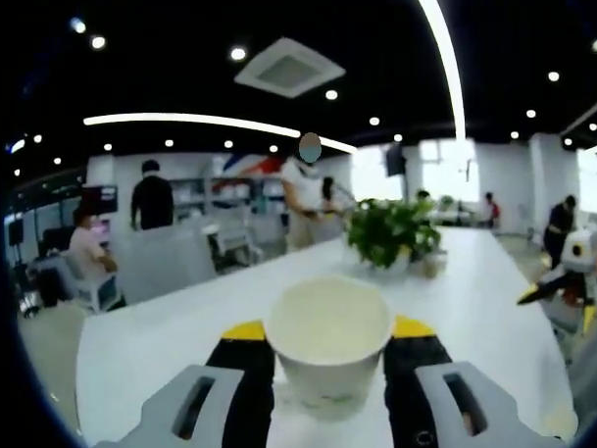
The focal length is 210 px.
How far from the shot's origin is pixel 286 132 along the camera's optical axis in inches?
168.48

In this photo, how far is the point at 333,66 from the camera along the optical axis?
1.750 meters

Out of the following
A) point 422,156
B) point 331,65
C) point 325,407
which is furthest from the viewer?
point 422,156

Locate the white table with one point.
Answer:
(163, 328)

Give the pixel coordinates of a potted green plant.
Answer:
(391, 230)

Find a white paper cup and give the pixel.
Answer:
[328, 345]

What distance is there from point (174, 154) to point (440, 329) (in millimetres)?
5464

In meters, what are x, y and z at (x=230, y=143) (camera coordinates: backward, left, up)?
(-5.112, 1.844, 2.138)

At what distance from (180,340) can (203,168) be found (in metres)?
5.140

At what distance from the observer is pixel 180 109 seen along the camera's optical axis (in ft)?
9.842

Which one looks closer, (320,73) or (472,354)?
(472,354)

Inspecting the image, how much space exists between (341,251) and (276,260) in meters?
0.368

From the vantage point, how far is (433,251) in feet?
2.126

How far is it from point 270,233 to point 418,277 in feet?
7.835

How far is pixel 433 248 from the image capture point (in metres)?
0.648

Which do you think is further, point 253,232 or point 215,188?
point 215,188

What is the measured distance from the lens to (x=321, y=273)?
33.07 inches

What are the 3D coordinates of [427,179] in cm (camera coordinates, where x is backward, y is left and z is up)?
(-465.4, -336.0, 120.1)

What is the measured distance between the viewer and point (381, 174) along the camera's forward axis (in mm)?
5405

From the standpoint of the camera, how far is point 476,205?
377.0 cm
